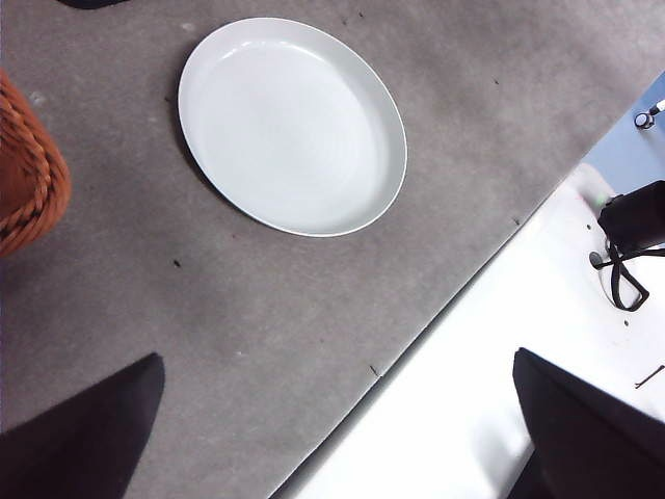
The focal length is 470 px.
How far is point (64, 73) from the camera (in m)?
0.31
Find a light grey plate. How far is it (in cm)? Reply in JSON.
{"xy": [292, 125], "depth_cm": 37.8}
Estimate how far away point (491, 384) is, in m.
0.39
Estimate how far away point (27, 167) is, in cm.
23.7
